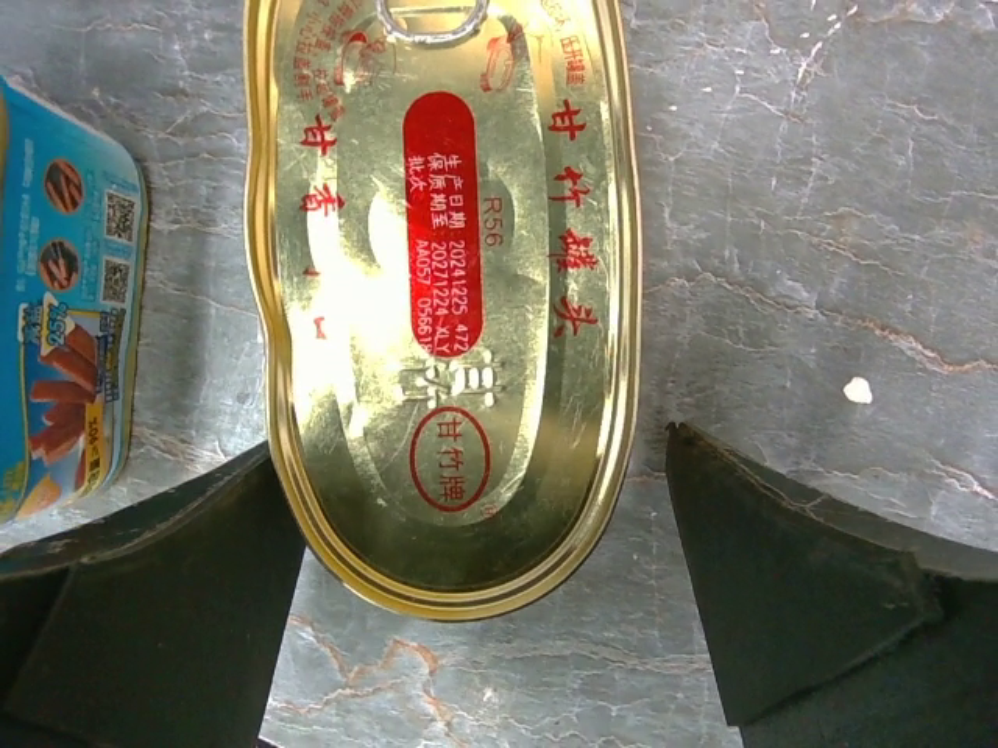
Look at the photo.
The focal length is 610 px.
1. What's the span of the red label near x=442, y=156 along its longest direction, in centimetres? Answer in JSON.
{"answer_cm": 4.9}
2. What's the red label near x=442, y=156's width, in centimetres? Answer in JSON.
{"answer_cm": 1.3}
